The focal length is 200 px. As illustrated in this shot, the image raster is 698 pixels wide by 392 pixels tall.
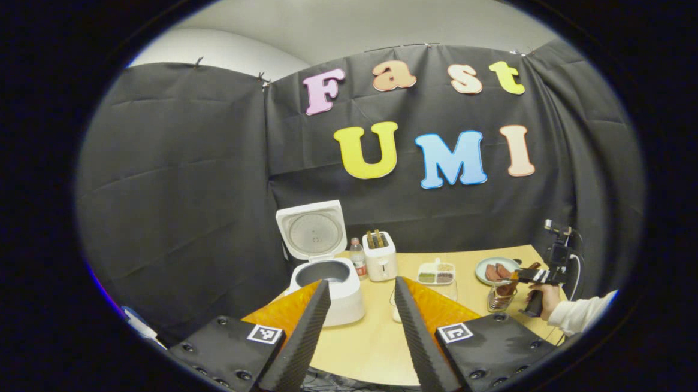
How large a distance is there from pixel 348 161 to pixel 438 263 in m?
0.78

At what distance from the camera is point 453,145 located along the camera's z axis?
0.84 metres

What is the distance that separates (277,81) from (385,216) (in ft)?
4.74

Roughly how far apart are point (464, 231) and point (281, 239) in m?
1.21

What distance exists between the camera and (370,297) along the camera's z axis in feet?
2.23

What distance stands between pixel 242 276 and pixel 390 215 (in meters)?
1.00

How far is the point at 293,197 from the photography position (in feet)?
4.10

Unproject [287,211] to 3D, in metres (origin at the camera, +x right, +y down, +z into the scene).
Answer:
(-0.242, 0.068, 0.717)

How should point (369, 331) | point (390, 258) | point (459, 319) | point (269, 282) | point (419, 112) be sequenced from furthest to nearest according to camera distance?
point (269, 282) → point (419, 112) → point (390, 258) → point (369, 331) → point (459, 319)

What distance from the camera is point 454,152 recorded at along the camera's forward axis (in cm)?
84.1

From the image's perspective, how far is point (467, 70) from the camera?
2.264 feet

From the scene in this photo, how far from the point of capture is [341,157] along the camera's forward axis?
1.09m

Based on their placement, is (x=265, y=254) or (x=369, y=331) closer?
(x=369, y=331)

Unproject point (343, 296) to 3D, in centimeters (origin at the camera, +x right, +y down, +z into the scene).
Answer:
(-2.2, 33.5, 49.0)

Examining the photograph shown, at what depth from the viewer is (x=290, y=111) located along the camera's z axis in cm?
119.4

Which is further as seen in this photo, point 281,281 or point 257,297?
point 281,281

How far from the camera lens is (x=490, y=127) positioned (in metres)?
0.73

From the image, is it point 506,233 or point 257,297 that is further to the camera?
point 257,297

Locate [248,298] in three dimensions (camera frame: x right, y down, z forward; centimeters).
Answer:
(-65.1, 72.7, 92.3)

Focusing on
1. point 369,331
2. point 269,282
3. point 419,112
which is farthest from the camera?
point 269,282

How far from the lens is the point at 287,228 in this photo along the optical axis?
73.6 cm

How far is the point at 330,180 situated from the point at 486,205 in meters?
0.91

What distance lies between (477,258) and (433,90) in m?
1.03
